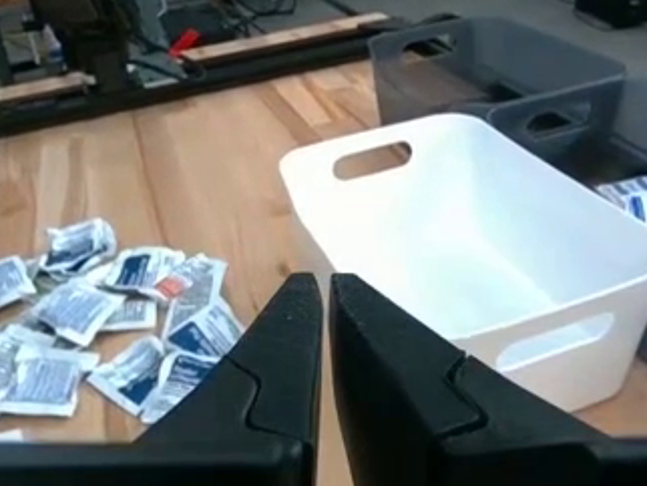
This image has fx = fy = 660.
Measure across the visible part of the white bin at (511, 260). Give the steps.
Physical size ≈ 21.4 cm
Edge pixels: (296, 151), (644, 326)
Size in the image = √((644 - 296)² + (326 - 151)²) = 390 px
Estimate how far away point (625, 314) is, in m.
0.280
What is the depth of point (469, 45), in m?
0.652
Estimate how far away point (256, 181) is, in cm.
56.3
